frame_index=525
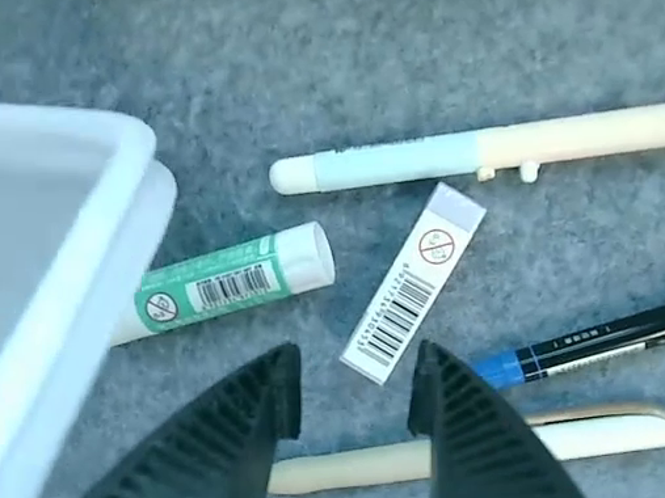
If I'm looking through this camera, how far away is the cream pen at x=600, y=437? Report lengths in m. 0.171 m
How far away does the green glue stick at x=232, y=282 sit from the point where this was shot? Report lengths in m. 0.176 m
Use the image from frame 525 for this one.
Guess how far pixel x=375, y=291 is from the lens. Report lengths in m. 0.187 m
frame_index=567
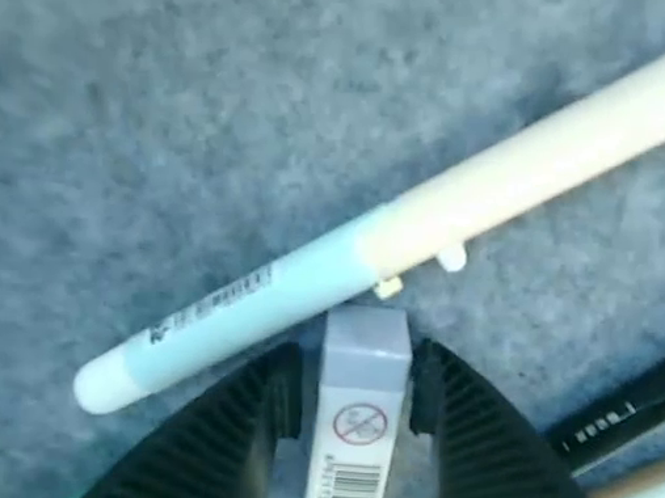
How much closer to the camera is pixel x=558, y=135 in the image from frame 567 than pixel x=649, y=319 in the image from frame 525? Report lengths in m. 0.075 m
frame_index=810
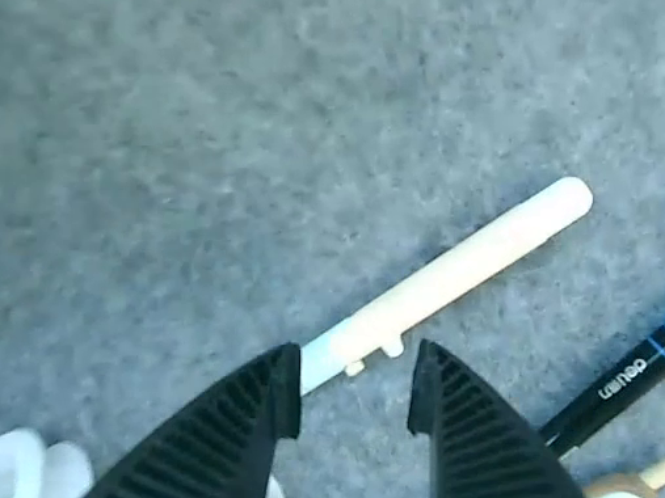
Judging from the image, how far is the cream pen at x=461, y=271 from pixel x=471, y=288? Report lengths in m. 0.013 m
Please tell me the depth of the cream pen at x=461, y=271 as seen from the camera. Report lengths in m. 0.158 m
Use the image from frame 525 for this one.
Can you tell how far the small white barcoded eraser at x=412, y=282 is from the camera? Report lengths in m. 0.170 m
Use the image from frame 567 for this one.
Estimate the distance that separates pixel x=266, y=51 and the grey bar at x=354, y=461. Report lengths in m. 0.077 m
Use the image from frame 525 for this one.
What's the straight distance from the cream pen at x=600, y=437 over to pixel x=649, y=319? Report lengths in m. 0.037 m
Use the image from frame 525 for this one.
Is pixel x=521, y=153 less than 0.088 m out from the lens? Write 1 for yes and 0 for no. 0
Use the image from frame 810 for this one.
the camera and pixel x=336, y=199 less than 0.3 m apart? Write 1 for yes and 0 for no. 1
